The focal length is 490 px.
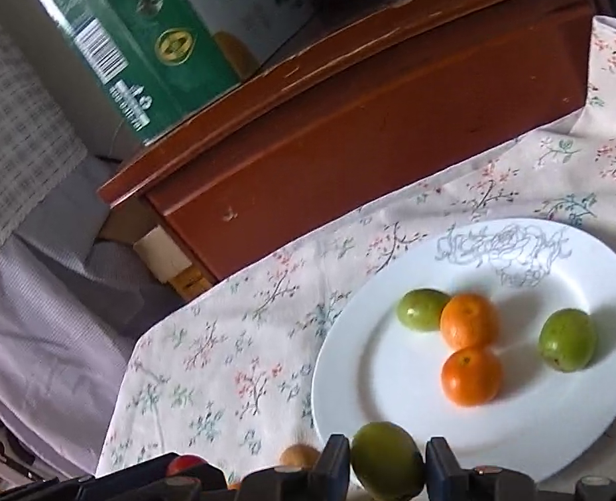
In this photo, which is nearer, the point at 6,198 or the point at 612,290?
the point at 612,290

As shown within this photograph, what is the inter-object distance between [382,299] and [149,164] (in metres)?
0.233

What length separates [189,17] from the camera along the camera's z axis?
0.343 meters

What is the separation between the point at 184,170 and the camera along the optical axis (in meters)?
0.431

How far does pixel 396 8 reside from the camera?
1.068 ft

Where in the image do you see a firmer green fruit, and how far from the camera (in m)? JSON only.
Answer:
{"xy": [386, 463], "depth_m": 0.124}

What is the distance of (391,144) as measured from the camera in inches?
16.00

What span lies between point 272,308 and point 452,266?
0.561 ft

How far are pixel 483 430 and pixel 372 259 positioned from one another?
0.630ft

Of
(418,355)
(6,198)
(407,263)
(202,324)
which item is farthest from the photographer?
(6,198)

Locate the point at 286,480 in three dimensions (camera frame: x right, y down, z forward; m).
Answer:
(-0.006, 0.047, 0.094)

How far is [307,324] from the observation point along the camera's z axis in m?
0.381

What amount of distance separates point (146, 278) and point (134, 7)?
15.95 inches

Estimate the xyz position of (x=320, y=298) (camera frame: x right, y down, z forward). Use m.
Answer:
(0.010, 0.039, 0.400)

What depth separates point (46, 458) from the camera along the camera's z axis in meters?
0.713

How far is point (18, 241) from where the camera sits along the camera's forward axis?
0.571m

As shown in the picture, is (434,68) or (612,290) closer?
(612,290)

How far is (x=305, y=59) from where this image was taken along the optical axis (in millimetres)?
354
